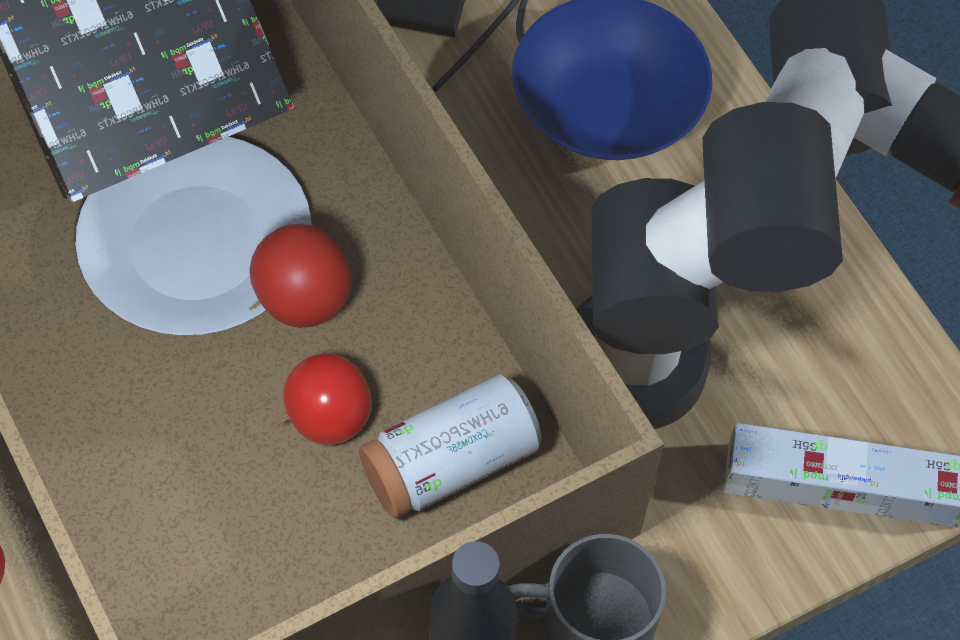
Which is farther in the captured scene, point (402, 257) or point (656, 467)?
point (402, 257)

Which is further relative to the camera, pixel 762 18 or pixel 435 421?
pixel 762 18

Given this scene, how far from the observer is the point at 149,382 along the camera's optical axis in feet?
4.850

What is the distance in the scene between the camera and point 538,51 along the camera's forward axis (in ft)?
5.284

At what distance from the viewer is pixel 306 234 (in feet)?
4.703

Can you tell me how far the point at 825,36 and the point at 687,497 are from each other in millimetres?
371

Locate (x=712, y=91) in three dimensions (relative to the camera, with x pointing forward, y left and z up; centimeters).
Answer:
(162.9, -20.6, 20.3)

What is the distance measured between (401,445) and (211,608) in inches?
7.47

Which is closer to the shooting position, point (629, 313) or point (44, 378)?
point (629, 313)

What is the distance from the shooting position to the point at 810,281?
1.270m

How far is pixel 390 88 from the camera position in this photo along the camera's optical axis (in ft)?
4.864

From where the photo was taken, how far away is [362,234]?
154.8 cm

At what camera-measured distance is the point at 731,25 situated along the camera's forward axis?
8.592 feet

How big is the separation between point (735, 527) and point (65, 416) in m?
0.537

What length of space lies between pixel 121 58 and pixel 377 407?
1.138 feet

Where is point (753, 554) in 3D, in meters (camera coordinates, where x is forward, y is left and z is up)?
(1.423, -0.212, -0.182)

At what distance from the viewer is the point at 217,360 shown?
1.489m
